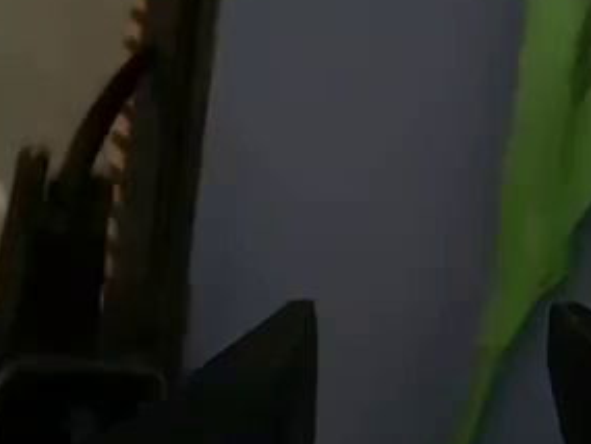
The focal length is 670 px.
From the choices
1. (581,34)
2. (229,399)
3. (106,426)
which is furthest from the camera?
(106,426)

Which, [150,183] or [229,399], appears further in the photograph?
[150,183]

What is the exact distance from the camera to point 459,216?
13.5 centimetres

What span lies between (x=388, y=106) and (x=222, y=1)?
5.6 centimetres

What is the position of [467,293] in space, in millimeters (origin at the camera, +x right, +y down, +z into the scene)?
(34, 14, 132)

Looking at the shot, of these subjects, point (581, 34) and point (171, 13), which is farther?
point (171, 13)

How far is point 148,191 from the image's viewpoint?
0.17 metres

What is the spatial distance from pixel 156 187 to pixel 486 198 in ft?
0.27

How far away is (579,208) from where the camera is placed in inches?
4.51

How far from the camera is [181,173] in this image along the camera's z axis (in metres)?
0.17

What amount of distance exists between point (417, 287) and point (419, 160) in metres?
0.03

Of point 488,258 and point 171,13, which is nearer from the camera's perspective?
point 488,258

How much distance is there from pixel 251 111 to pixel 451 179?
5.3 cm

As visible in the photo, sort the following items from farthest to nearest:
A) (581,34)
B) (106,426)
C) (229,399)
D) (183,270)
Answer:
(183,270) → (106,426) → (581,34) → (229,399)

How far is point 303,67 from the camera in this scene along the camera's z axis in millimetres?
159

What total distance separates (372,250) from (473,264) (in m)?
0.02

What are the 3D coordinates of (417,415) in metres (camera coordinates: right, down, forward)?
(0.024, 0.038, 0.132)

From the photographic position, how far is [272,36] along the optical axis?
6.49 inches

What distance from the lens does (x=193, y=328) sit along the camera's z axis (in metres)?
0.16

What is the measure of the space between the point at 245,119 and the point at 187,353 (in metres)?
0.06

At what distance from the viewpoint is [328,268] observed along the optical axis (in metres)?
0.15

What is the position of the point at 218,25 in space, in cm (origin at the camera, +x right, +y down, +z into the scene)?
(-1.9, -5.0, 17.4)

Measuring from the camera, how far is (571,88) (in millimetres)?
118
